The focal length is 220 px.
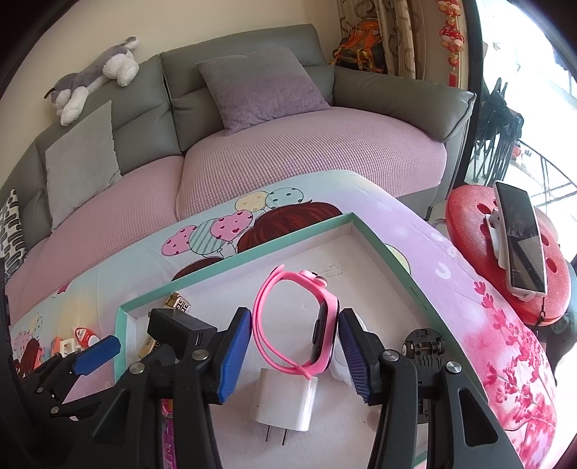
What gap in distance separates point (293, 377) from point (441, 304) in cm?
15.0

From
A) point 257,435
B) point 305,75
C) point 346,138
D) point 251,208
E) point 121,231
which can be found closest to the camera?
point 257,435

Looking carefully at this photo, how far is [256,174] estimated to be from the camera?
1.378 ft

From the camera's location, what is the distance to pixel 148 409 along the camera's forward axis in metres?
0.047

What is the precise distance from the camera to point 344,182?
13.20 inches

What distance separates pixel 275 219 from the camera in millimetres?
288

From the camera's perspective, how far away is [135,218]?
1.289 ft

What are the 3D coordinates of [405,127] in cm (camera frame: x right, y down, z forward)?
(34.5, -39.0, 53.6)

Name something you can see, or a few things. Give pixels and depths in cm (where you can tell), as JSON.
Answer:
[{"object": "red stool", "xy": [469, 213], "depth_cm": 26.3}, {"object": "phone", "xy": [519, 242]}, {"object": "white plug adapter", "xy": [285, 400], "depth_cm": 12.6}, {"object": "pink watch", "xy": [299, 321], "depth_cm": 19.0}]

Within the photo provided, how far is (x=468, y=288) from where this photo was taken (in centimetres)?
17.7

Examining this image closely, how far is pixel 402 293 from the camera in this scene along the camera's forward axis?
184mm

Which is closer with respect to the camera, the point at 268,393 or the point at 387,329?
the point at 268,393

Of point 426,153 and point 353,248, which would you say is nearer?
point 353,248

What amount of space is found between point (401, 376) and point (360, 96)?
97.4cm

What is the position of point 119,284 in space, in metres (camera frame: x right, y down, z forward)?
(-0.258, 0.043, 0.255)

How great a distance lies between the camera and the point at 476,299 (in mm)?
167

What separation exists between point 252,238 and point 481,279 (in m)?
0.284

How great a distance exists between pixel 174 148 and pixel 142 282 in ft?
2.345
